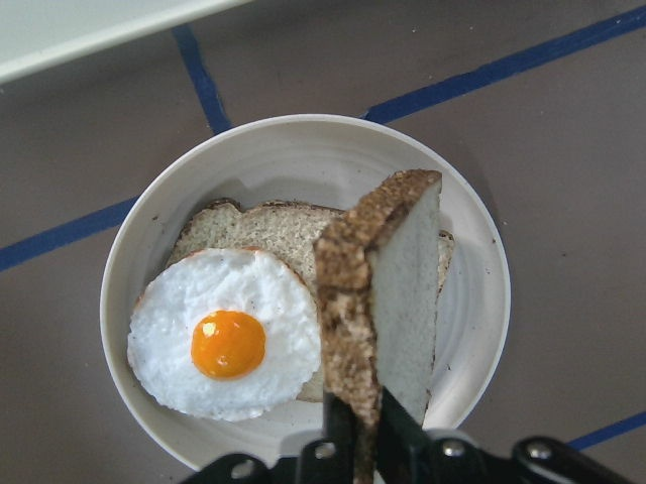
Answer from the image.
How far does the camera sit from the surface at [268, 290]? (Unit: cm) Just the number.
22.1

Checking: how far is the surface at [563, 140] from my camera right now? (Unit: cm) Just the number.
24.7

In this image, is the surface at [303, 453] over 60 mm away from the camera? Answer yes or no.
Yes

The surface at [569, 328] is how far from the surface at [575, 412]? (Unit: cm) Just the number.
6.0

